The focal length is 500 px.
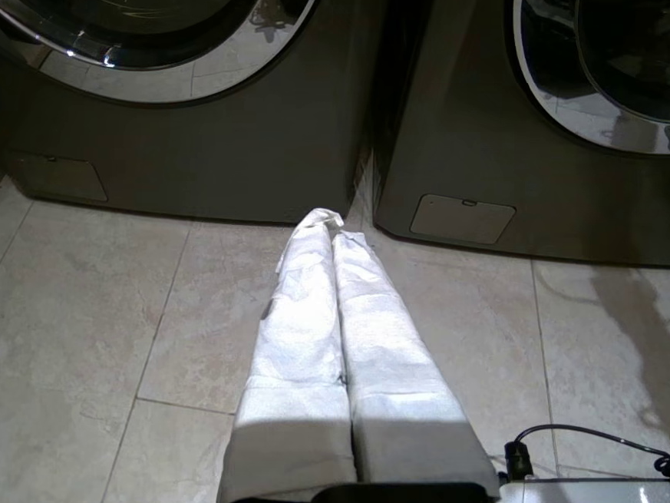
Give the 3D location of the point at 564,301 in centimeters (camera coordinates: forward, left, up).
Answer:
(97.7, -42.7, -9.5)

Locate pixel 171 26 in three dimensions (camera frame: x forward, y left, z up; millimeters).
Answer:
(676, 229, 312)

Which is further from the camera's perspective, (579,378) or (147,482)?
(579,378)

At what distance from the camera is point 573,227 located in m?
0.932

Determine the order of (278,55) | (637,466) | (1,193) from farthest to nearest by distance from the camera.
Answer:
(1,193) > (637,466) > (278,55)

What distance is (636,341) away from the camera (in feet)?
3.094

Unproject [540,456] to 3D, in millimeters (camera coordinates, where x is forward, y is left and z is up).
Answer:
(807, -321, -325)

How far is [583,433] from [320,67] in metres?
0.708

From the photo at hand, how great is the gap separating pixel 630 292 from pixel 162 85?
922 mm

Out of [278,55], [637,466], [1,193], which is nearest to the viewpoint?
[278,55]

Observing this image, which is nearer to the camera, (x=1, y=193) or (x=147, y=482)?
(x=147, y=482)

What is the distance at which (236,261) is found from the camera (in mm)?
960

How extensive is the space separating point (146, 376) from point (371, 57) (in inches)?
24.37

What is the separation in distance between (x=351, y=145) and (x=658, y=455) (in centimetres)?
69.9

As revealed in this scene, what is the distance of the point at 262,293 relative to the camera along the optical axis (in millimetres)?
926

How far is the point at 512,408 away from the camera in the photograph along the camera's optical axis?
2.782 feet

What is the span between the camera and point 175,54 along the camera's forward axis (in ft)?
2.226

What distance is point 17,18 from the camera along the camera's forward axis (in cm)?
62.4

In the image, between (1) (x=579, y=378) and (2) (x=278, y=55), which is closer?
(2) (x=278, y=55)

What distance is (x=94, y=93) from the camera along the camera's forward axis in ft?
2.343

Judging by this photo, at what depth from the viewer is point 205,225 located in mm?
1000

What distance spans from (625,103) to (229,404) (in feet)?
2.375

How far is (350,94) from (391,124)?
12.8 centimetres
